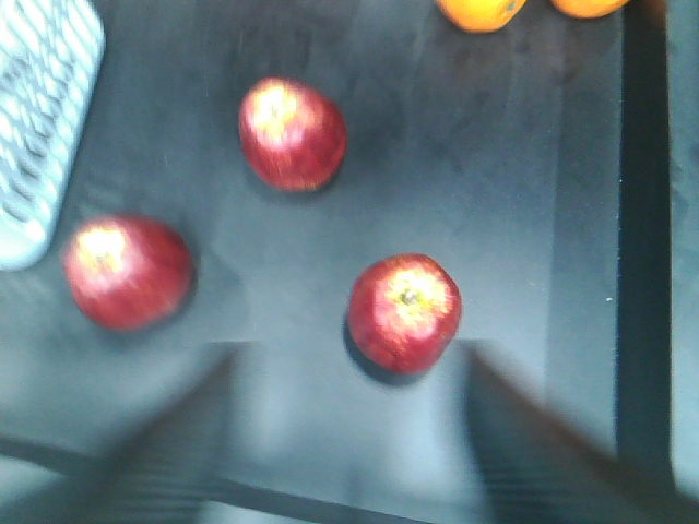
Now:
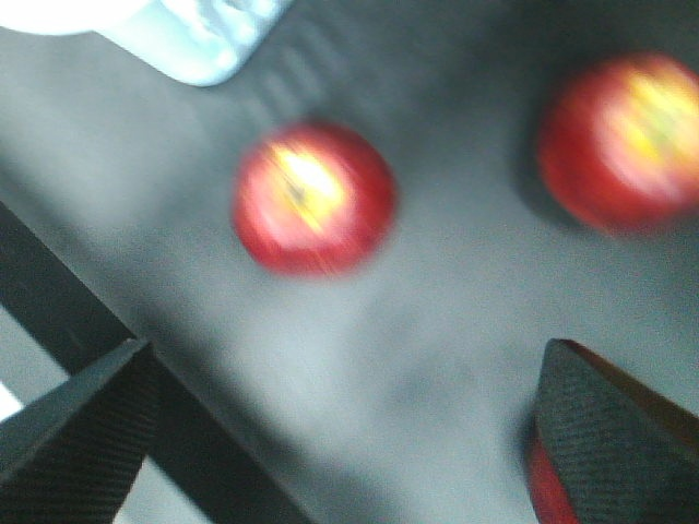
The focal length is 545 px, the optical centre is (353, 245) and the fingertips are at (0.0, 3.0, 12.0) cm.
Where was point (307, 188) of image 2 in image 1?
[105, 250]
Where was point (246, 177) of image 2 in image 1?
[68, 266]
